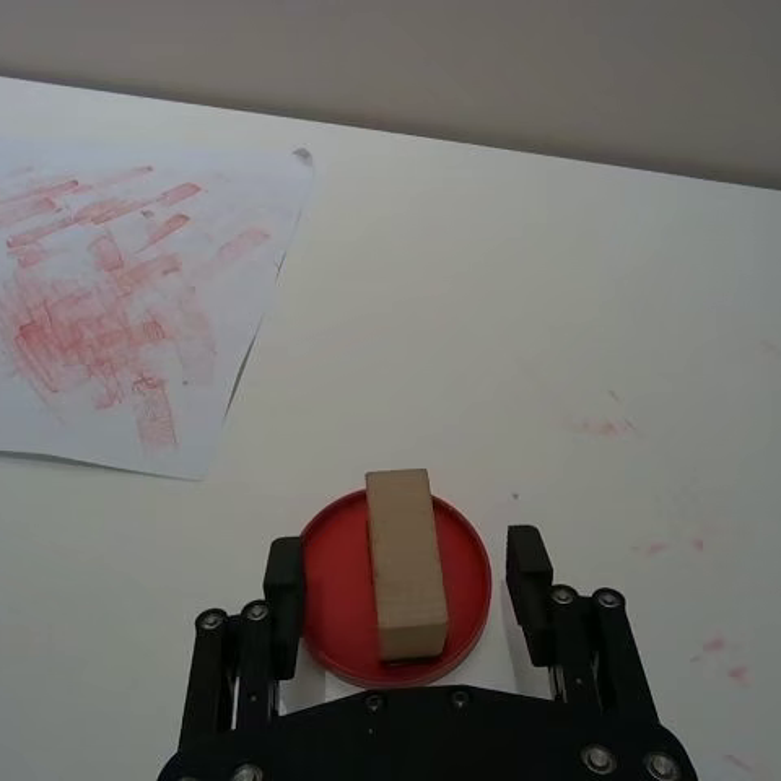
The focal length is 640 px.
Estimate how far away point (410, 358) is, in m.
0.27
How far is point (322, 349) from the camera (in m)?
0.28
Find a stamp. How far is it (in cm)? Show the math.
Pixel: (404, 537)
Opposite edges: (396, 470), (417, 660)
Apparent size = sqrt((417 - 396)^2 + (660 - 470)^2) = 191 px
Real size: about 5.0 cm
Distance from the camera = focal length * real size / apparent size = 640 * 5.0 / 191 = 16.8 cm
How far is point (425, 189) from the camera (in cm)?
33.9
